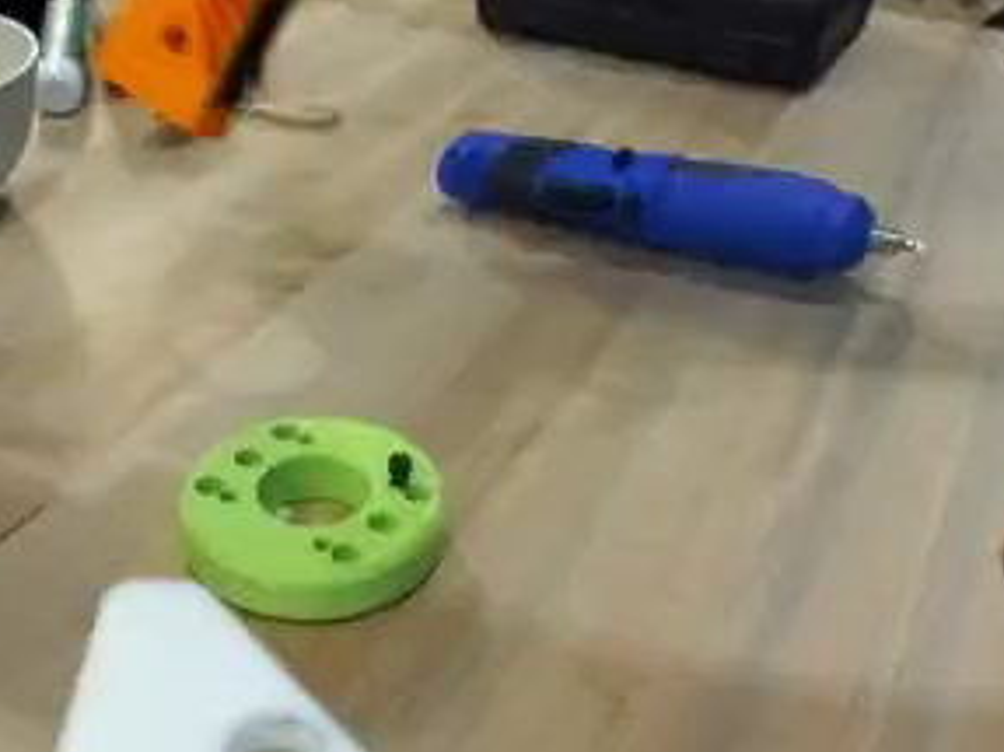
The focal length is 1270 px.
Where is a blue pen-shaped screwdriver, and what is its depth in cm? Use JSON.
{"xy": [652, 201], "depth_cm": 58.0}
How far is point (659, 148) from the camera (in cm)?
70.7
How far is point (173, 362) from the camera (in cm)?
52.2
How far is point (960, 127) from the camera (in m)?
0.741
